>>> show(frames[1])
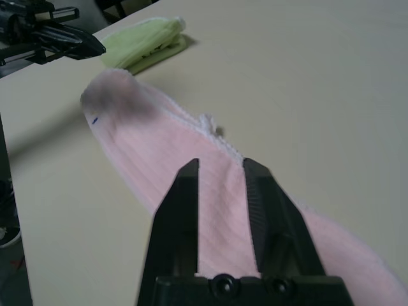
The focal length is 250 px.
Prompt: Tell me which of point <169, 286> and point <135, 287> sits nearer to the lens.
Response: Point <169, 286>.

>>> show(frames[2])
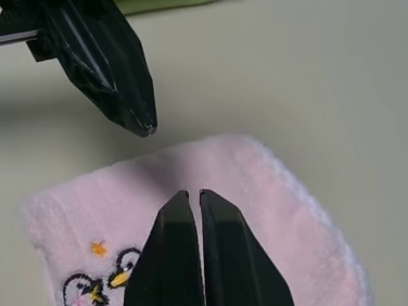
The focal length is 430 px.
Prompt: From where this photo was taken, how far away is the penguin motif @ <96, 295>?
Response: ~0.227 metres.

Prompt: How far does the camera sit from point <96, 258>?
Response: ~0.242 metres.

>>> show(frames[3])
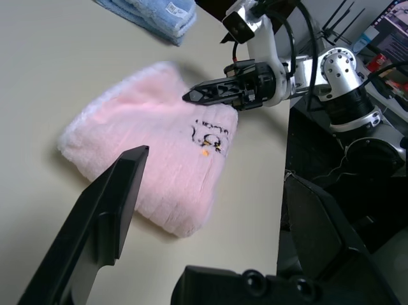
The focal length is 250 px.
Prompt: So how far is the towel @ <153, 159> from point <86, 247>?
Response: ~0.152 metres.

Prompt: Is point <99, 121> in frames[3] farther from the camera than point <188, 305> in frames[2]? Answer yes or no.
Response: Yes.

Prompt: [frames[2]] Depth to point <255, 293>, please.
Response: ~0.087 metres.

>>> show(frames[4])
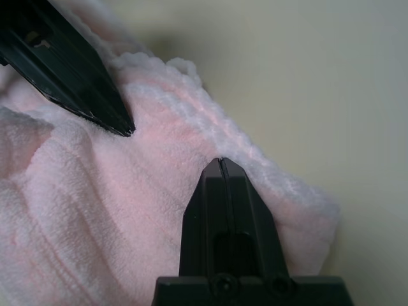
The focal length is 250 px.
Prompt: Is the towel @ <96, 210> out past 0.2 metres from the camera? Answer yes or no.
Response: No.

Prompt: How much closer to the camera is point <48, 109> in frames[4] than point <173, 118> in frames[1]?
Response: 0.201 metres.

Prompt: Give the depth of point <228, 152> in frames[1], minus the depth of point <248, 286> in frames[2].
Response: 0.204 metres.

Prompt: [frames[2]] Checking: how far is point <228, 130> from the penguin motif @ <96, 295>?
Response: ~0.155 metres.

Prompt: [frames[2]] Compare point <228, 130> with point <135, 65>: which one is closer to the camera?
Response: Point <135, 65>.

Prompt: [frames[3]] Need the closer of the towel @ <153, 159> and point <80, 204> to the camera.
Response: Point <80, 204>.

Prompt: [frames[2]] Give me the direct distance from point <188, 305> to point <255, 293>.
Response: ~0.014 metres.

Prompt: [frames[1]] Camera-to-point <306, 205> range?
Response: ~0.231 metres.

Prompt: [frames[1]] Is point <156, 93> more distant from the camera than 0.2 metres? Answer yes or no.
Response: Yes.

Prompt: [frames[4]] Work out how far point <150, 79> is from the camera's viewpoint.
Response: ~0.155 metres.

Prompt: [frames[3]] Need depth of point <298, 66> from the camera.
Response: ~0.333 metres.

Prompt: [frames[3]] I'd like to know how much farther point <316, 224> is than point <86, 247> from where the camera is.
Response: ~0.030 metres.

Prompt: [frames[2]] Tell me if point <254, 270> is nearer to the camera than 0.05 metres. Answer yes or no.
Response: No.

